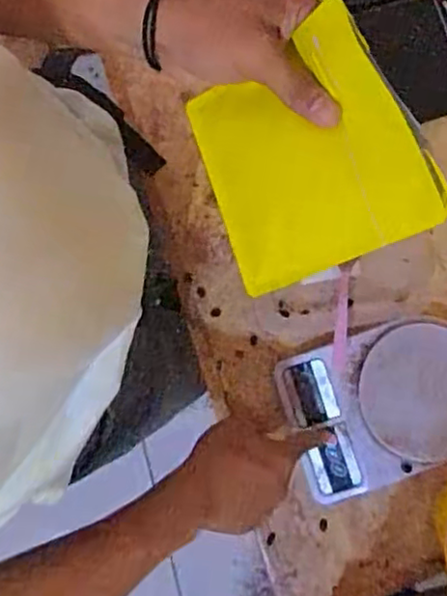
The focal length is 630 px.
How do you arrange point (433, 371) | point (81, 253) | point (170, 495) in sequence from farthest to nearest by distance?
point (433, 371) > point (170, 495) > point (81, 253)

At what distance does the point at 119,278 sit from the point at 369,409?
0.342 m

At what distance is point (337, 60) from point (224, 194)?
0.112m

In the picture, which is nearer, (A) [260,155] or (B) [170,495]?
(A) [260,155]

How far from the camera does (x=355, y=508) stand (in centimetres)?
67.8

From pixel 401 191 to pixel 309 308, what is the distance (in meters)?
0.355

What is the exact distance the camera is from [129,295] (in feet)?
1.318

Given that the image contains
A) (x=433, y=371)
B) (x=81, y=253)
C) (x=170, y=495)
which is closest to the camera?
(x=81, y=253)

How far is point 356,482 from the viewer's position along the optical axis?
0.652 metres

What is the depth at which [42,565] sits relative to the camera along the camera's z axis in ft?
1.605

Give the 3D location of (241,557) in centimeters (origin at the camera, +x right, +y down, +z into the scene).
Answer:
(5.0, 49.2, 141.0)

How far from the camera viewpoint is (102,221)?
1.224 ft

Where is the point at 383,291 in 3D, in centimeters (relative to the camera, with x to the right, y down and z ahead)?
(16.7, -0.9, 65.3)

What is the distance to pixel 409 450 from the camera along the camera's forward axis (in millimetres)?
631

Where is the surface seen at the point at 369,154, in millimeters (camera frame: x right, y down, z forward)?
(77, -76, 321)

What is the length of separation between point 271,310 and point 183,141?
0.666 ft

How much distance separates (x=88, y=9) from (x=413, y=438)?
48.3 cm

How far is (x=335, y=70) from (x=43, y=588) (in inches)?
14.99

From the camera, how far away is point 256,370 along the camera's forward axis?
2.220 ft

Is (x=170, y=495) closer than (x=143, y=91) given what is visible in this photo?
Yes

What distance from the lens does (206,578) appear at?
142.7 cm

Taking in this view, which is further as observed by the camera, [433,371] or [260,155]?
[433,371]

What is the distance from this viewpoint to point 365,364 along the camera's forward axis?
63.7cm
